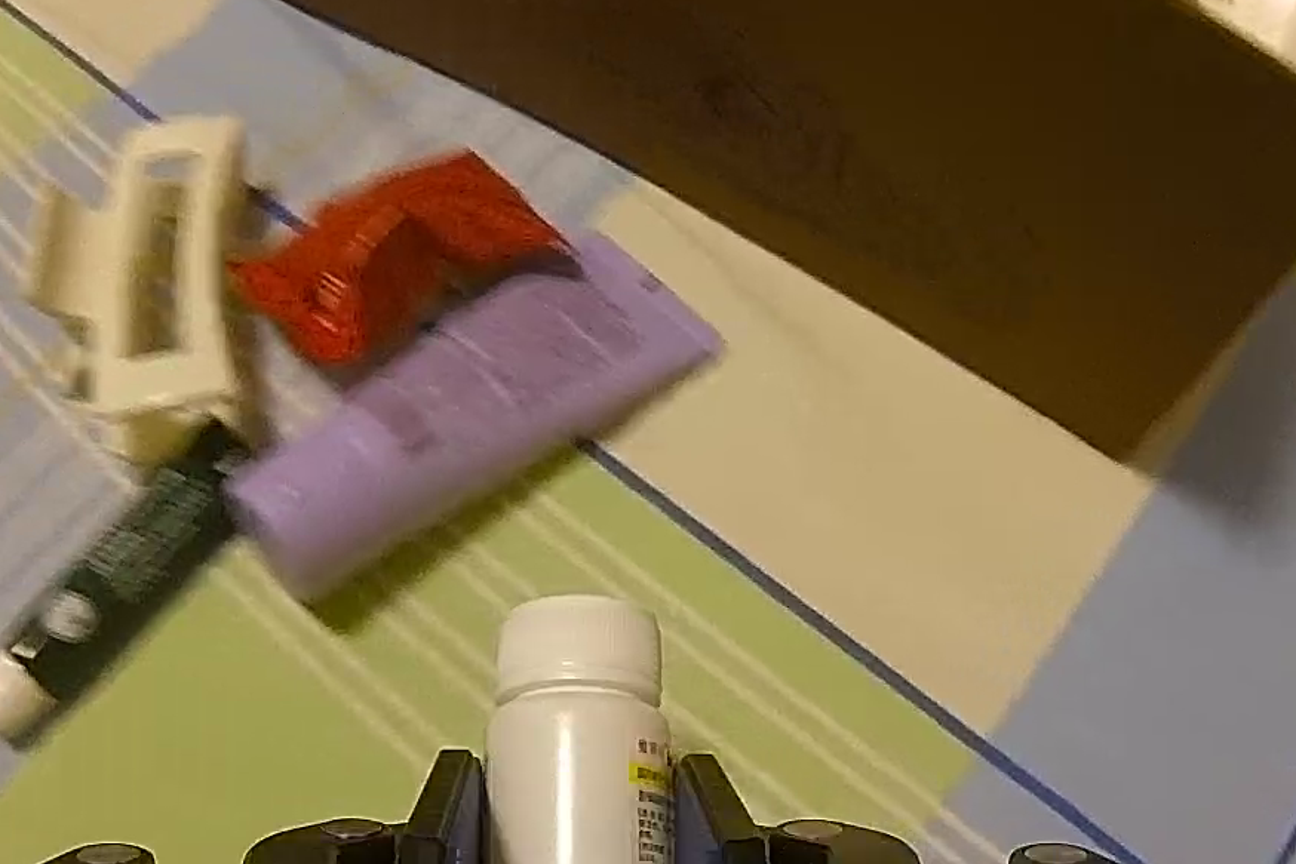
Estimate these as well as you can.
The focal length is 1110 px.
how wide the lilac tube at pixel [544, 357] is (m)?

0.035 meters.

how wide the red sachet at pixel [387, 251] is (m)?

0.033 meters.

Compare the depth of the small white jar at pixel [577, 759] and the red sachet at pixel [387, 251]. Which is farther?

The red sachet.

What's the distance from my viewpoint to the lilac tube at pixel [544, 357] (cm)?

22.9 centimeters.

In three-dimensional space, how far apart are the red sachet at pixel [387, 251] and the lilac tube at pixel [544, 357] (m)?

0.041 meters.

